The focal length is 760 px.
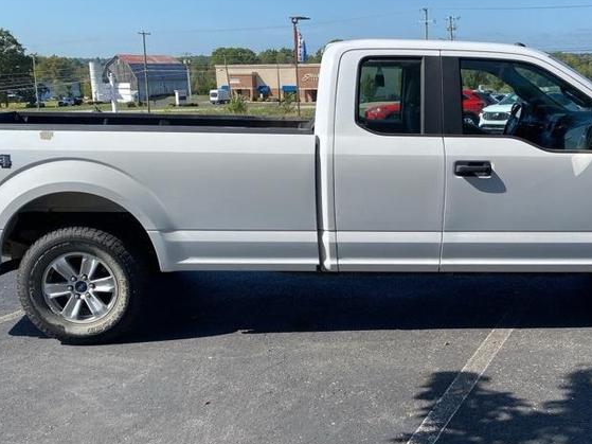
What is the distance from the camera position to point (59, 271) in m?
5.52

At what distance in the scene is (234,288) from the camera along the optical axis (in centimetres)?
694

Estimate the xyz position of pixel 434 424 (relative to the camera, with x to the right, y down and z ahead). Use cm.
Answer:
(76, 111, 407)

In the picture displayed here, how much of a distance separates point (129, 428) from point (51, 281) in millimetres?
1689

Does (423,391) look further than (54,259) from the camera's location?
No

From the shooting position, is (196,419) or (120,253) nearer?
(196,419)

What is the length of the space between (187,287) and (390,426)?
3348 mm

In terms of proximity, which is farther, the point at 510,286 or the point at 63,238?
the point at 510,286

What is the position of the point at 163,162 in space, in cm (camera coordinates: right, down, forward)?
(-88, -40, 519)

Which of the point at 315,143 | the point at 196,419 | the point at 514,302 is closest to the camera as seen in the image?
the point at 196,419

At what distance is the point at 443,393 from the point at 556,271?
4.75 feet

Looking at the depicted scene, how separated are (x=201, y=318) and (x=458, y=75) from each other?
2756 mm

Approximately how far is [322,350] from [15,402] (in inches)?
77.5

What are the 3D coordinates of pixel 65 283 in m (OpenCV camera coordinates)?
(-1.63, 0.44, 5.55)

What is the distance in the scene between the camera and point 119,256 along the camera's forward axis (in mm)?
5420

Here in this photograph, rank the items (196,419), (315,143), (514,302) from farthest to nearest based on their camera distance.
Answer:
(514,302), (315,143), (196,419)

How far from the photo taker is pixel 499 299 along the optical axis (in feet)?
20.7

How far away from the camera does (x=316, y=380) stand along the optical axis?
4.76 meters

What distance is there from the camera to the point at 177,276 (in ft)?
24.6

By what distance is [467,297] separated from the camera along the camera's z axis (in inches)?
252

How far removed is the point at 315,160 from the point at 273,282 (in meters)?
2.23

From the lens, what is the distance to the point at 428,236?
519cm

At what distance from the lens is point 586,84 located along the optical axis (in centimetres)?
512
